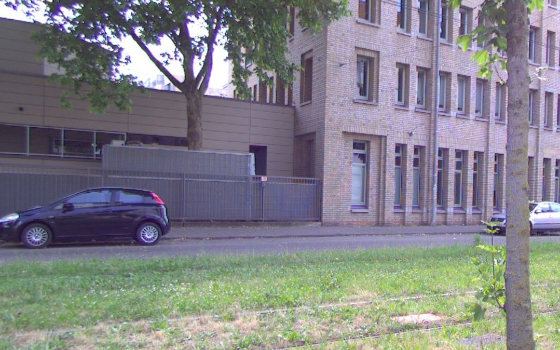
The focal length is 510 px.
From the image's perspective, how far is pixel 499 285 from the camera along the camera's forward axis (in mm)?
7406

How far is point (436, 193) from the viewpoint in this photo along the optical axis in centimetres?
2445

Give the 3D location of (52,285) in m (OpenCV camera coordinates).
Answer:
(-3.05, 1.46, 7.51)

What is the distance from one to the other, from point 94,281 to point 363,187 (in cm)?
1611

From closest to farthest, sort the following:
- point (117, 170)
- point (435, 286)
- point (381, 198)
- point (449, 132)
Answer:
point (435, 286) → point (117, 170) → point (381, 198) → point (449, 132)

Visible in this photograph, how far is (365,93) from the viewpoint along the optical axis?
74.1 feet

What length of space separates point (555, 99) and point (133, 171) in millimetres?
23321

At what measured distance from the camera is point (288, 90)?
25370 millimetres

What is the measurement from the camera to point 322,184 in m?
21.2

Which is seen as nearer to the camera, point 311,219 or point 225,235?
point 225,235

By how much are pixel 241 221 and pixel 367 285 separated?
12673mm

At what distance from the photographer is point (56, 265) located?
29.9ft

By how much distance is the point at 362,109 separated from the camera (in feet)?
72.0

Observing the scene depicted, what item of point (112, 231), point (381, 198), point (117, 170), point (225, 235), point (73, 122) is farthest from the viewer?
point (381, 198)

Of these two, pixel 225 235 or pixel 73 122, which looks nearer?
pixel 225 235

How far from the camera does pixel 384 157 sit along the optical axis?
2243 cm

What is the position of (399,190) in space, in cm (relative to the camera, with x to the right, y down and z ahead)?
(553, 68, 2311)

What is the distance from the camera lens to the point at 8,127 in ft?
79.1

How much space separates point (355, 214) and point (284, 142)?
4.78 meters

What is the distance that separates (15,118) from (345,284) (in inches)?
658

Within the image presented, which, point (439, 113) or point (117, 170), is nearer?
point (117, 170)

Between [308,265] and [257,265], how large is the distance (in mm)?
941

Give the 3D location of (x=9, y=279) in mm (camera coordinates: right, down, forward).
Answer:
(-3774, 1438, 7908)
